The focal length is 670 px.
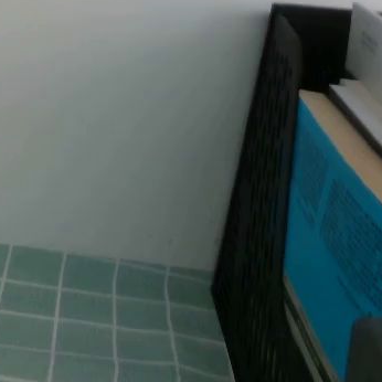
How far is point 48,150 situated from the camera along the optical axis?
1.852ft

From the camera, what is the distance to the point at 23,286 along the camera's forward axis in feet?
1.877

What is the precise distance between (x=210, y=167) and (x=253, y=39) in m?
0.119

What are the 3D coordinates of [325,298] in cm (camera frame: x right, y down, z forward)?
(7.7, 6.2, 39.3)

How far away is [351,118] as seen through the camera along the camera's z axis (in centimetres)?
41.8

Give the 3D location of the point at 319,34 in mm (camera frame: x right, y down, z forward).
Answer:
(96, -117, 514)

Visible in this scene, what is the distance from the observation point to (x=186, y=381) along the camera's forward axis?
1.711ft

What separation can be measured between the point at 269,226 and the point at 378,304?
158mm

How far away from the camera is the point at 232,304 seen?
1.876 ft

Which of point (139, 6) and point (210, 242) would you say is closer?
point (139, 6)

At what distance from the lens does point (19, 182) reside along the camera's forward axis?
577 millimetres

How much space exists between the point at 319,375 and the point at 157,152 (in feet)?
0.824

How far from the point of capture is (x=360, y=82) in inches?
18.82

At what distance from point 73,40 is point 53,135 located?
84 mm

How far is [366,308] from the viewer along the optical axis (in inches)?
13.68

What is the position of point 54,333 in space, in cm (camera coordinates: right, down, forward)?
(-10.9, 11.5, 53.3)

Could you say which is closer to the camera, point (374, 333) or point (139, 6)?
point (374, 333)

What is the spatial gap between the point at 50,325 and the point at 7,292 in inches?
2.05

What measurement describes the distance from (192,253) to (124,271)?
0.068 metres

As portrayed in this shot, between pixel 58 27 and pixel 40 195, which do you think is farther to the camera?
pixel 40 195

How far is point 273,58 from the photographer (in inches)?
19.71

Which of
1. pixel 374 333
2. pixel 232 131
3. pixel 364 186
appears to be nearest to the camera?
pixel 374 333

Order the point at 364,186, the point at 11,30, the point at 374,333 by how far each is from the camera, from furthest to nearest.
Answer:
1. the point at 11,30
2. the point at 364,186
3. the point at 374,333
